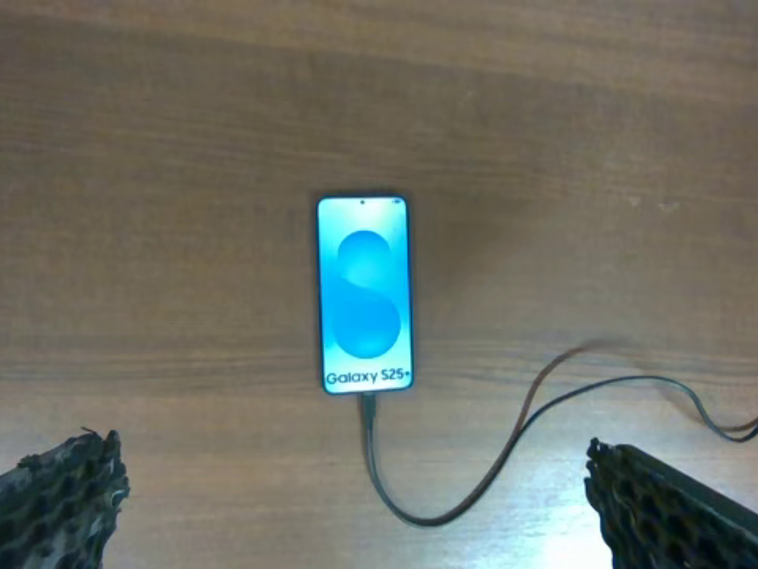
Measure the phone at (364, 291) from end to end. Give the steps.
Actual size ≈ 15.7 cm
Edges: (362, 197), (368, 391)
Size in the image = √((368 - 362)² + (391 - 197)²) = 194 px
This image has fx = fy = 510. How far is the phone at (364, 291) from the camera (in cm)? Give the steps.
Depth = focal length · actual size / size in the image = 510 · 15.7 / 194 = 41.3 cm
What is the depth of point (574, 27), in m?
0.46
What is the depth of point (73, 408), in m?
0.38
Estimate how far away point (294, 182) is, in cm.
41.1
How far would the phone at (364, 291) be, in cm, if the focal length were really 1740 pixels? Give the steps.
Depth = focal length · actual size / size in the image = 1740 · 15.7 / 194 = 140.8 cm
